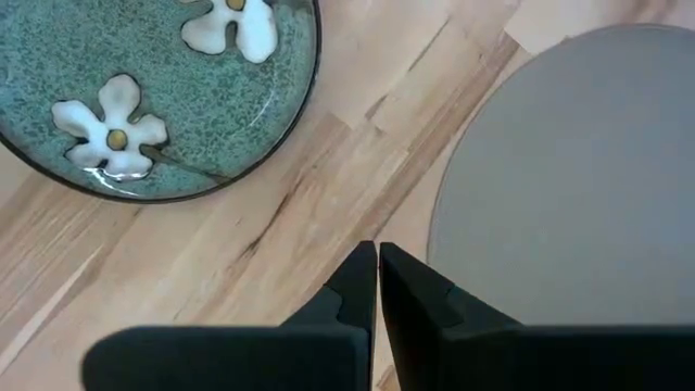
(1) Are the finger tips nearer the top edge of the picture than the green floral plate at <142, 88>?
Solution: No.
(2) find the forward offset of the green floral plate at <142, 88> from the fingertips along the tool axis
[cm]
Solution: Roughly 14.1 centimetres ahead of the tips.
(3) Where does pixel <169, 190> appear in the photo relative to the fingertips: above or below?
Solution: In the photo, pixel <169, 190> is above the fingertips.
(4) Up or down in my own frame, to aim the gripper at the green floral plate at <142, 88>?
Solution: Move the gripper up.
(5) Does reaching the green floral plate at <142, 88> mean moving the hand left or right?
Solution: My answer: left.
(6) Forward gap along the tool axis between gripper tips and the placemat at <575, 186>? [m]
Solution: The placemat at <575, 186> is 0.178 metres ahead.
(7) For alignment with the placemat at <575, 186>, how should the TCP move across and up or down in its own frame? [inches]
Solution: You'd move 6.9 inches right and 1.3 inches down.
